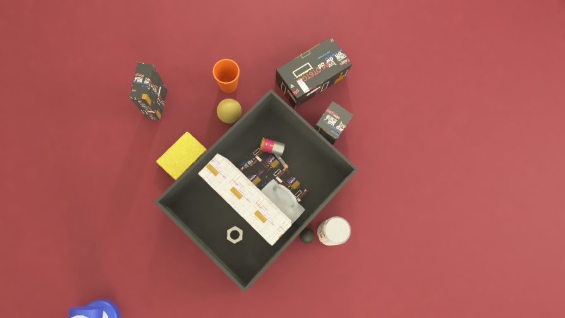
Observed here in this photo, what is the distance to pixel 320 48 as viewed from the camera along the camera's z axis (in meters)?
1.156

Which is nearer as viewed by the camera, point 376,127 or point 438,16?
point 376,127

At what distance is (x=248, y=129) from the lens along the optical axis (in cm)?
117.8

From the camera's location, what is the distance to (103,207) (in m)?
1.113

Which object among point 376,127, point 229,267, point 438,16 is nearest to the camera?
point 229,267

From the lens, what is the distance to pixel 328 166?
1168mm

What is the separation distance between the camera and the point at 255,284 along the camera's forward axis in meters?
1.092

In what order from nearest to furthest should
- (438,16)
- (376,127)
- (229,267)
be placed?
(229,267), (376,127), (438,16)

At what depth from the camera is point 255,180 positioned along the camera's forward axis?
1.137m

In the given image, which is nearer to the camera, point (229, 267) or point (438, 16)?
point (229, 267)

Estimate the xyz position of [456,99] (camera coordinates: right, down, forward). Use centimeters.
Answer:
(50.6, -17.3, 123.6)

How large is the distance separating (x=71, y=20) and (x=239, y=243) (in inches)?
31.45

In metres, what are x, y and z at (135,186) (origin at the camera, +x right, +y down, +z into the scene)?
(-0.389, 0.073, 1.130)

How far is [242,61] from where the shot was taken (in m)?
1.225

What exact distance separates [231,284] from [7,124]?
74.0 centimetres

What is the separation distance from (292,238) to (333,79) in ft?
1.505

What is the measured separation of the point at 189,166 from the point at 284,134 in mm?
271

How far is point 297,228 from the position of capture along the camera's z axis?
1.126 meters

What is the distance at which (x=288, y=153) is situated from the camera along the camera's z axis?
3.838ft

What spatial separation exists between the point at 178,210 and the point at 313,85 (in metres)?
0.487

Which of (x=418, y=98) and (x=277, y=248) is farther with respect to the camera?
(x=418, y=98)

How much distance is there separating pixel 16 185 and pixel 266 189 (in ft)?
2.163

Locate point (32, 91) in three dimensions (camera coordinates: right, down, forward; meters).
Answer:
(-0.688, -0.185, 1.171)
